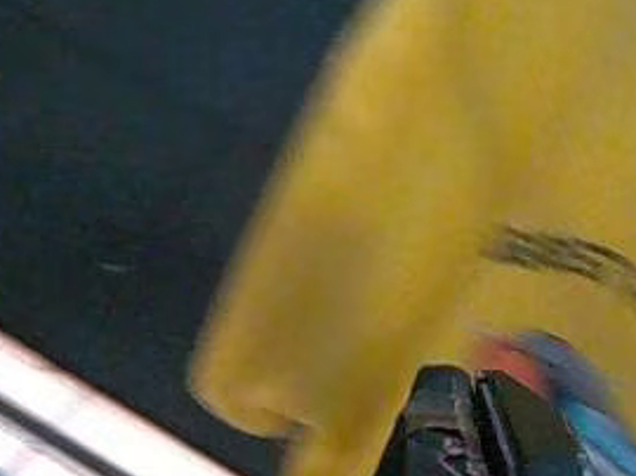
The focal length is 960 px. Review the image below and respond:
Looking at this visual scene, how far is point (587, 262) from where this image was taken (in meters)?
0.263

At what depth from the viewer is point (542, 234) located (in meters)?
0.280

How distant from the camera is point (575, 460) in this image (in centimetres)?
8.1

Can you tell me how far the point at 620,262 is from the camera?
0.253 m

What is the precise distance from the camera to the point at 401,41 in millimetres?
309

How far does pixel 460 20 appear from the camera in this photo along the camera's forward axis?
29.1 centimetres

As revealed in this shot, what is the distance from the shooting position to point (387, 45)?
1.027ft
